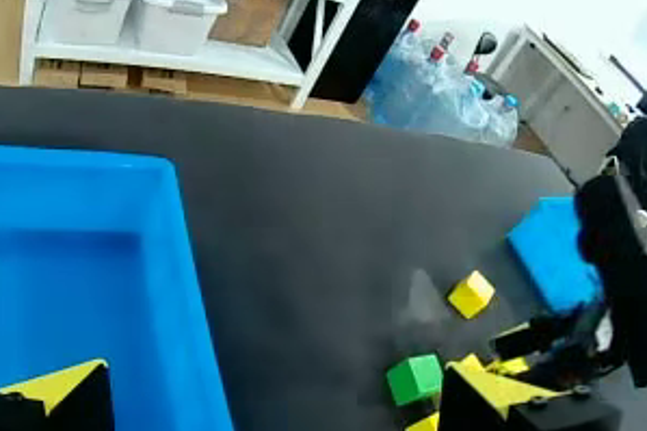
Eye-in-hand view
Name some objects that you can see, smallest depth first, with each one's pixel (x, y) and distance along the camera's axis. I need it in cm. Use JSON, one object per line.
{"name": "green cube", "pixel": [418, 377], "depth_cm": 30.7}
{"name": "yellow cube", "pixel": [472, 293], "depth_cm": 39.9}
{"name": "blue block", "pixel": [546, 239], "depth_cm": 48.6}
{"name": "white storage shelf", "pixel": [271, 63], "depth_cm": 177.0}
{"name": "large plastic water bottle", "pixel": [407, 48], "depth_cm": 188.7}

